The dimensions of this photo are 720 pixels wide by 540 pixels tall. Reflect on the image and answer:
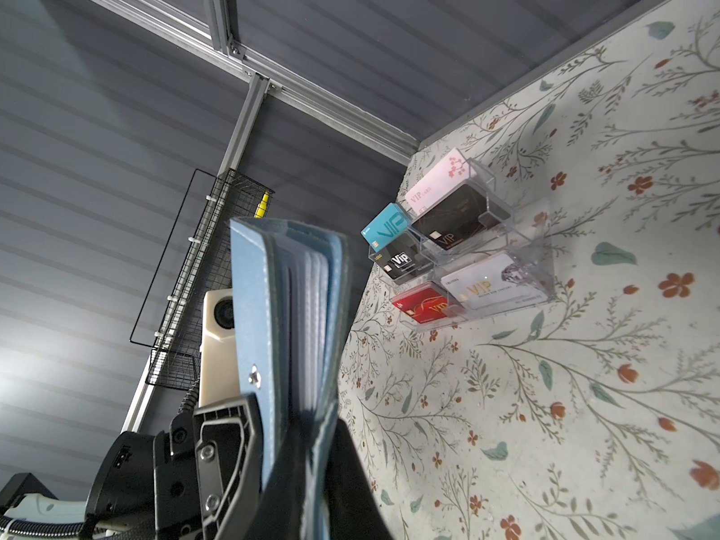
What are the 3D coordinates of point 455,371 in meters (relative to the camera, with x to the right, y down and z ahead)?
(0.105, 0.108, 0.367)

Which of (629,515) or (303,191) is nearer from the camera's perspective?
(629,515)

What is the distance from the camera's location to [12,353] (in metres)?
0.51

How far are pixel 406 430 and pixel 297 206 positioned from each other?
48.2 centimetres

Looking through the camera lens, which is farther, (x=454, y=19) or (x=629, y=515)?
(x=454, y=19)

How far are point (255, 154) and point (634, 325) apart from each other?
0.65m

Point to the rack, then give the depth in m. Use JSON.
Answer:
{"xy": [529, 254], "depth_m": 0.296}

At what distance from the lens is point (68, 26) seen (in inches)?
20.07

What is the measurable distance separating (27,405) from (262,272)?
2.628 ft

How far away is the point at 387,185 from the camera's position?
759 millimetres

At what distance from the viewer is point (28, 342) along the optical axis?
513 mm

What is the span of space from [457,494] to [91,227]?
72.7cm

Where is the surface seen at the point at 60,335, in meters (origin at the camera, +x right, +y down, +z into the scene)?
(-0.599, 0.122, 0.531)

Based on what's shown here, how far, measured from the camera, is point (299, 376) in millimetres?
86

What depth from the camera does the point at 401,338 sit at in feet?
1.61

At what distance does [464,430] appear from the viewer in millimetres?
328

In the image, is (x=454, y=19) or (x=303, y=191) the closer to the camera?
(x=454, y=19)

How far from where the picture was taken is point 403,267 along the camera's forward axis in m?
0.42
